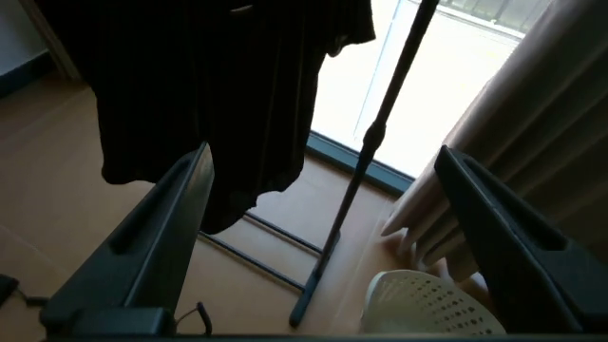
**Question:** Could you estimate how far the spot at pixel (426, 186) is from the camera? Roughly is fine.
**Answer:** Approximately 101 cm.

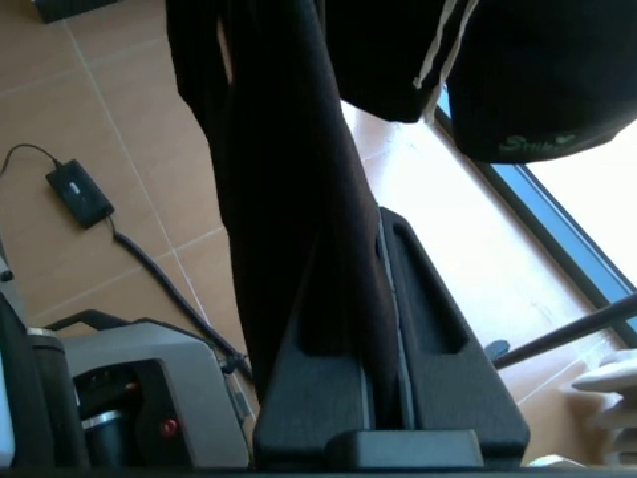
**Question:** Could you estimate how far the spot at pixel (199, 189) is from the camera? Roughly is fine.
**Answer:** Approximately 134 cm.

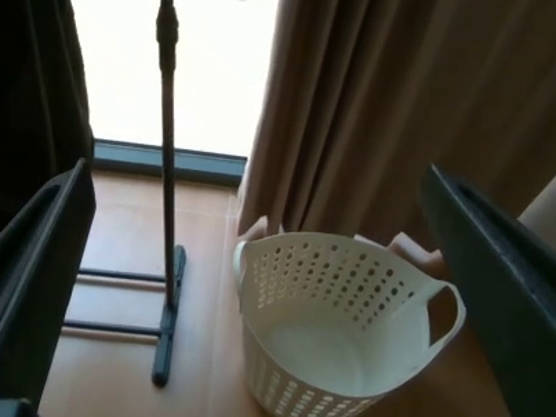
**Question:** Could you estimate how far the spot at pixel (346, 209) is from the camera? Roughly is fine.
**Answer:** Approximately 131 cm.

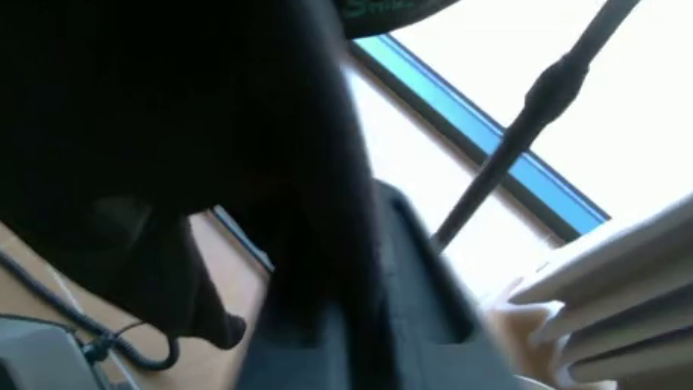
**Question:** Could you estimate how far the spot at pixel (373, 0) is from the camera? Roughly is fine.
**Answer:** Approximately 56 cm.

